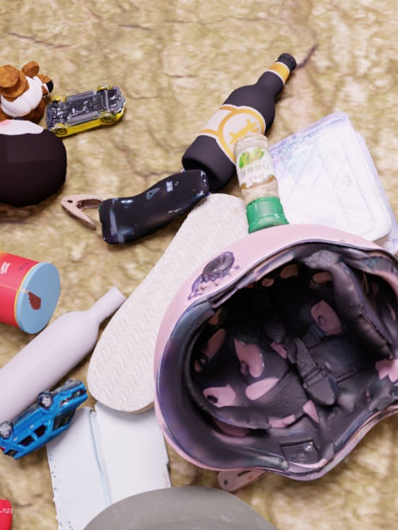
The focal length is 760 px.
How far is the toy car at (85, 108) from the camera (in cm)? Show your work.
Edge pixels: (45, 120), (125, 101)
True size across the view ≈ 10.1 cm
Size in pixels = √((125 - 45)² + (120 - 101)²) = 82 px
Depth = focal length · true size / size in pixels = 760 · 10.1 / 82 = 93.6 cm
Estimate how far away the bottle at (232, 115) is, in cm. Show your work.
Edge pixels: (291, 55), (203, 171)
True size across the view ≈ 16.5 cm
Size in pixels = √((291 - 203)² + (171 - 55)²) = 146 px
Depth = focal length · true size / size in pixels = 760 · 16.5 / 146 = 85.9 cm
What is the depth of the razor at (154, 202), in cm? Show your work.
Edge pixels: (101, 227), (208, 187)
True size across the view ≈ 12.7 cm
Size in pixels = √((208 - 101)² + (227 - 187)²) = 114 px
Depth = focal length · true size / size in pixels = 760 · 12.7 / 114 = 84.7 cm
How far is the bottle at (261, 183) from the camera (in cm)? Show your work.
Edge pixels: (246, 135), (269, 227)
True size across the view ≈ 9.9 cm
Size in pixels = √((269 - 246)² + (227 - 135)²) = 95 px
Depth = focal length · true size / size in pixels = 760 · 9.9 / 95 = 79.2 cm
